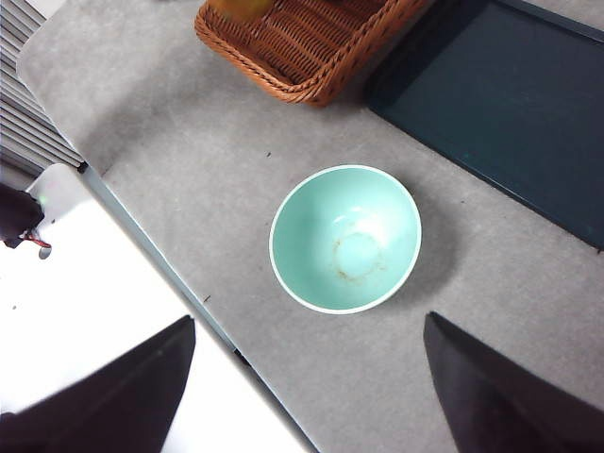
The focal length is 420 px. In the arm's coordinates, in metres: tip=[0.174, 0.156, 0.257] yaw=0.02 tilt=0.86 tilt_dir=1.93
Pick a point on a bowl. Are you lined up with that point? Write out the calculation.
Bowl: pixel (345, 238)
Where the gripper would land if lowered vertically: (416, 384)
Error right in the picture ≈ -0.050 m
Error up in the picture ≈ 0.121 m
Picture right, in the arm's axes = (cos(yaw), sin(yaw)) = (cos(0.02), sin(0.02)) = (1.000, 0.020)
Picture up, in the arm's axes = (-sin(yaw), cos(yaw)) = (-0.020, 1.000)
Move = error right × picture right + error up × picture up = -0.050 × (1.000, 0.020) + 0.121 × (-0.020, 1.000) = (-0.052, 0.120) m
Target = tip + move = (0.174, 0.156) + (-0.052, 0.120) = (0.122, 0.276) m
Length of the move = √((-0.052)² + 0.120²) = 0.131 m
Lined up (within 0.02 m)? 0.131 ≥ 0.02, so no
